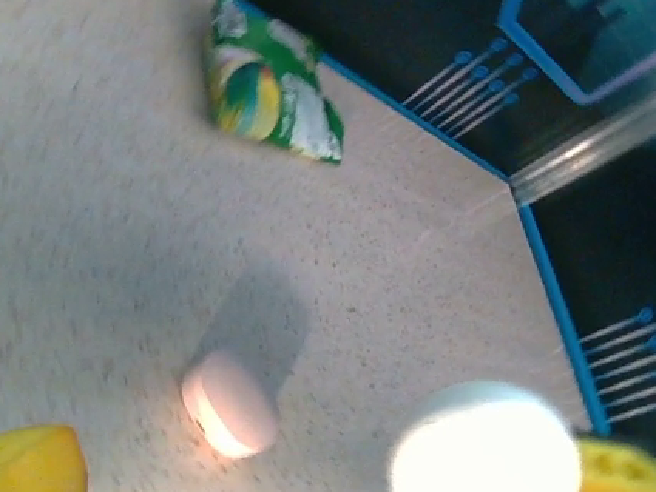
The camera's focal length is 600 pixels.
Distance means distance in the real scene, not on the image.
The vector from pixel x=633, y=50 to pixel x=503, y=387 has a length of 71.2 cm.
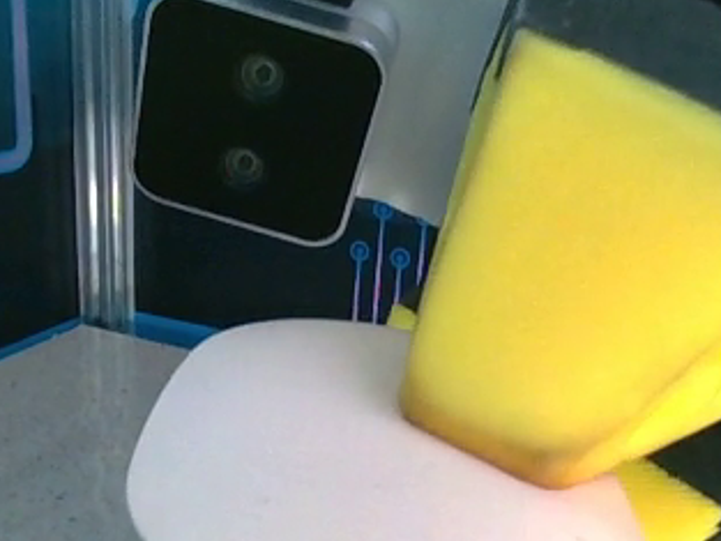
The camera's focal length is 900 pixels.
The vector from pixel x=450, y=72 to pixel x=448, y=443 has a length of 10.3 cm.
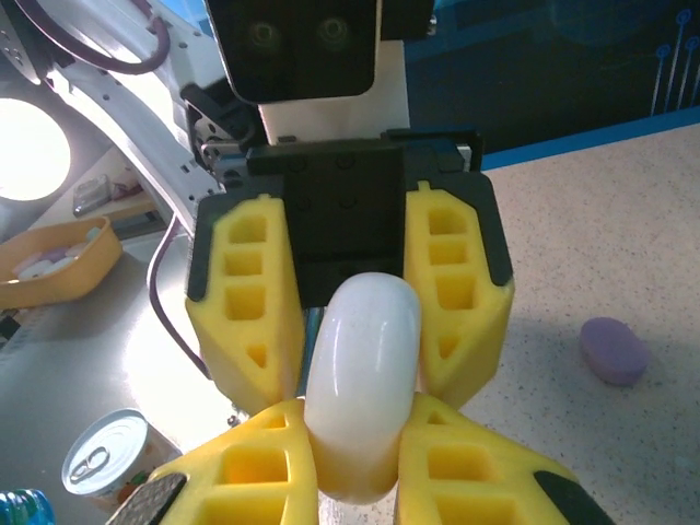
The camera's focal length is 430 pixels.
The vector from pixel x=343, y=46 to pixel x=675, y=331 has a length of 40.6 cm.
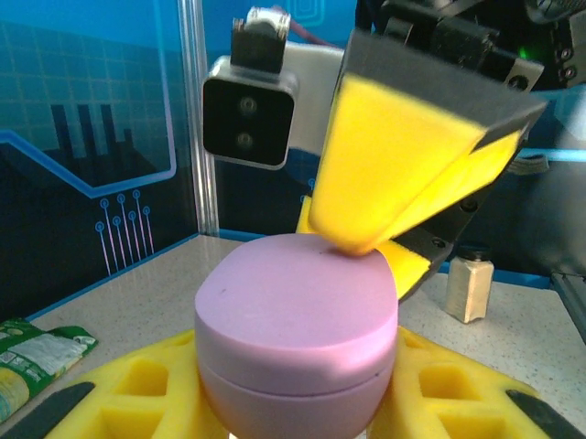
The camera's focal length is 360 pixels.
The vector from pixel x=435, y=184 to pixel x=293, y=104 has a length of 9.3 cm.
